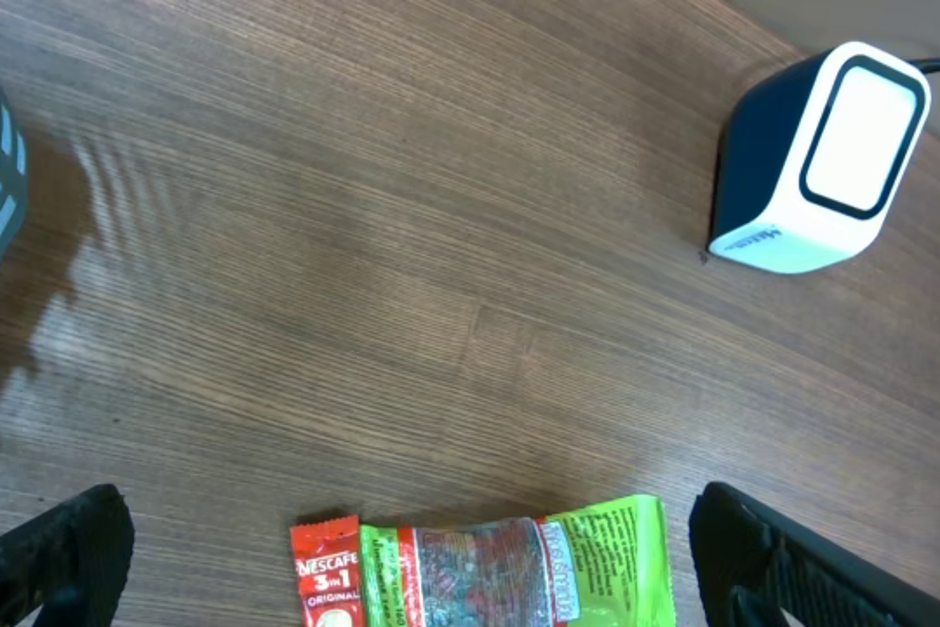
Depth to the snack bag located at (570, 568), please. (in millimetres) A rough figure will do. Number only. 286
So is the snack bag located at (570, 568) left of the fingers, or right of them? right
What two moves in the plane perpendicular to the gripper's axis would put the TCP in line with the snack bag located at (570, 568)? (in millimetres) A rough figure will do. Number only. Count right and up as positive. [79, -170]
